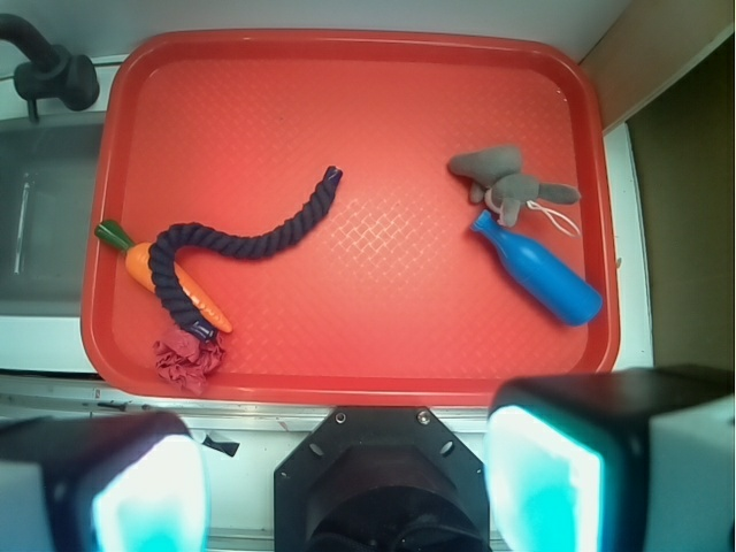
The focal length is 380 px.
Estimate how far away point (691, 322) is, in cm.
26.7
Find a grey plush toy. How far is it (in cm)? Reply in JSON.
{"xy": [495, 167], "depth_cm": 27.8}
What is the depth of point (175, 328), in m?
0.271
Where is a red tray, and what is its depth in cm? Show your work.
Pixel: (392, 307)
Edges: (92, 214), (610, 221)
Size in the image = sqrt((610 - 92)^2 + (221 - 214)^2) = 518 px
True size ≈ 40.9 cm
Distance = focal length * true size / size in the image = 380 * 40.9 / 518 = 30.0 cm
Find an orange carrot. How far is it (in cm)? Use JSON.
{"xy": [108, 230], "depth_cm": 27.7}
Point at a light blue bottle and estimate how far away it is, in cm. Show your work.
Pixel: (560, 290)
Edges: (479, 218), (593, 318)
Size in the image = sqrt((593 - 479)^2 + (318 - 218)^2) = 152 px
True size ≈ 11.2 cm
Distance = focal length * true size / size in the image = 380 * 11.2 / 152 = 28.0 cm
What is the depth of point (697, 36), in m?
0.203
